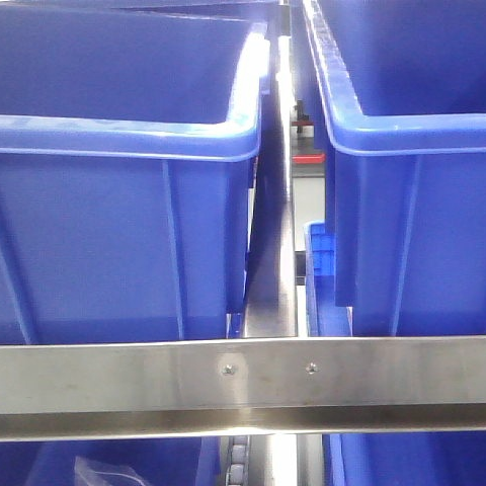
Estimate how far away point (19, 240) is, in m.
0.299
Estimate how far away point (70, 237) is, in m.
0.300
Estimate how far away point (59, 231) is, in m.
0.297
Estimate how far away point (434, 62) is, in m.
0.689
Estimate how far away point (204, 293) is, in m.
0.324
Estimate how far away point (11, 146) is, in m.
0.249
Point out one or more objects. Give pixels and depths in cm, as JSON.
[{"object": "upper blue bin", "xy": [116, 142], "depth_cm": 25.0}, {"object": "upper blue bin", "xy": [475, 146], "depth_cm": 25.5}, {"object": "steel shelf front rail", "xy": [253, 388], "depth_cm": 35.5}, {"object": "steel center divider rail", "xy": [270, 310], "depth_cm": 35.8}]
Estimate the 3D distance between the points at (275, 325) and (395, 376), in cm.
9.1
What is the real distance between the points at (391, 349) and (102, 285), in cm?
19.4
